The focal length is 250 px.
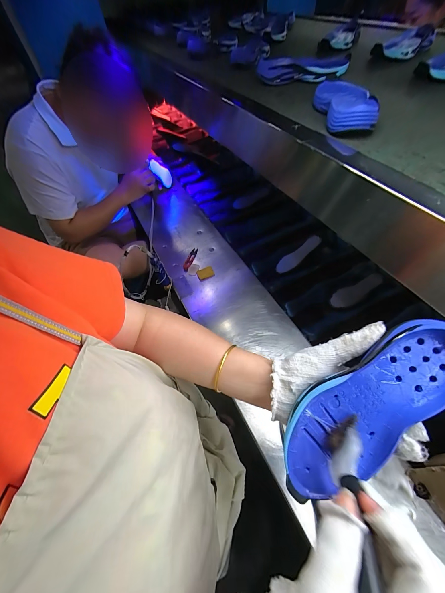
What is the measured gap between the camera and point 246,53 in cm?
68.9

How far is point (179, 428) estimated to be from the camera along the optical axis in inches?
9.16

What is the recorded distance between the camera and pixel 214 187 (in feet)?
3.843

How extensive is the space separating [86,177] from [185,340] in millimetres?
835

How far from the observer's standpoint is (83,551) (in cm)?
13.2

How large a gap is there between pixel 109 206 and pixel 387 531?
99.5 centimetres

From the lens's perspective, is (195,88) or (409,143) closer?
(409,143)

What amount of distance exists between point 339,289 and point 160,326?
0.630 m

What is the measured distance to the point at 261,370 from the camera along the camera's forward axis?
280mm

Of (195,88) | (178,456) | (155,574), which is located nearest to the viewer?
(155,574)

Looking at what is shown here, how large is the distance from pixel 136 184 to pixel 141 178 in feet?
0.095

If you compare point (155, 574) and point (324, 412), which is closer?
point (155, 574)

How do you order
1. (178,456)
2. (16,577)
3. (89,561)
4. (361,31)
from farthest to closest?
(361,31) > (178,456) > (89,561) > (16,577)

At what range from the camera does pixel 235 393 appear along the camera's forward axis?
290 millimetres

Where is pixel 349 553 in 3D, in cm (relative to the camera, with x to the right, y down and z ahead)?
(7.6, 15.4, 14.7)

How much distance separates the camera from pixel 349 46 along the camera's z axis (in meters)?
0.708

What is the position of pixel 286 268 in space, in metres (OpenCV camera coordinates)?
(0.218, -0.096, 0.841)

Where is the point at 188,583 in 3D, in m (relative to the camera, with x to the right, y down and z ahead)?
(-0.025, 0.214, 0.183)

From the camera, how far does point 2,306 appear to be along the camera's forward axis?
0.516ft

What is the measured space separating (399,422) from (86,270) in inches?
13.25

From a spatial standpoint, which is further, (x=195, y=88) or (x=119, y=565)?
(x=195, y=88)

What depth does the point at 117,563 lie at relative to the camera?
5.65 inches

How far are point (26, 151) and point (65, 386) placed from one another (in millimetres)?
856
